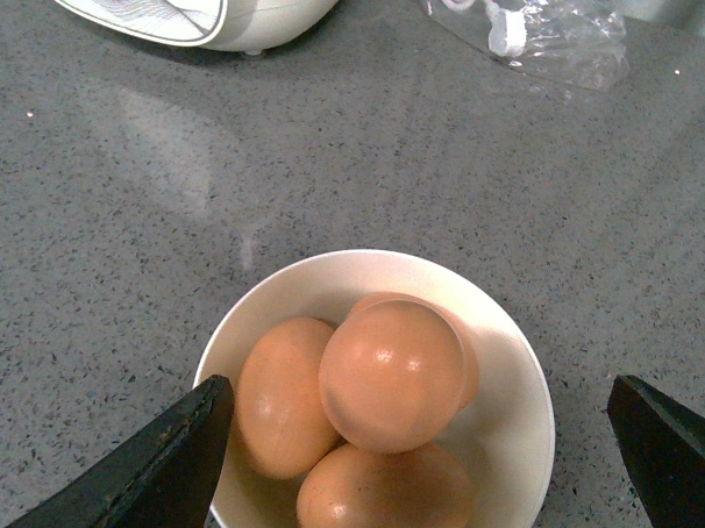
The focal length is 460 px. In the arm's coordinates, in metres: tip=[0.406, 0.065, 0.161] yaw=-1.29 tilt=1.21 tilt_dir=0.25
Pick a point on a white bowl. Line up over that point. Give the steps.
White bowl: pixel (518, 384)
Where the gripper would land: (387, 446)
Gap right in the image ≈ 0.050 m
Gap up in the image ≈ 0.031 m
Image right, in the arm's axes = (cos(yaw), sin(yaw)) = (cos(-1.29), sin(-1.29)) = (0.277, -0.961)
Image up, in the arm's axes = (-sin(yaw), cos(yaw)) = (0.961, 0.277)
Move = gap right · image right + gap up · image up = 0.050 · (0.277, -0.961) + 0.031 · (0.961, 0.277) = (0.044, -0.039) m
New position = tip + move = (0.406, 0.065) + (0.044, -0.039) = (0.450, 0.026) m
Distance to move = √(0.044² + (-0.039)²) = 0.059 m
Already lined up (within 0.02 m)? 0.059 ≥ 0.02, so no
